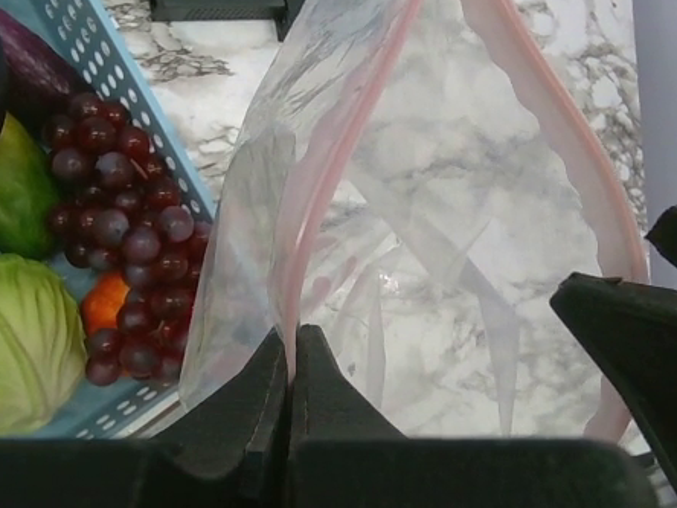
Q: How much distance separates the camera from the point at [67, 9]? Give it in millimeters.
A: 352 mm
Q: Could you estimate how far the point at [651, 72] is from the camera? Give it in millimeters.
A: 782 mm
Q: What's the distance to the point at [302, 334] from the camera position? Give it in millimeters.
A: 132 mm
Q: Depth estimate for the point at [291, 322], please. Give it in millimeters.
A: 116 mm
Q: I need the depth offset of the point at [31, 292] relative to the point at [671, 252], please. Give it in millimeters.
A: 125 mm
Q: Any idea how far the point at [67, 9] is from the point at [96, 45]? Give it in millimeters.
A: 29 mm
Q: How far away does the point at [96, 45] sit from the point where this was shot? Give it in millimeters.
A: 349 mm
Q: Length of the straight line joining the point at [651, 72] and the point at [671, 252]? Give it in millimeters.
A: 717 mm
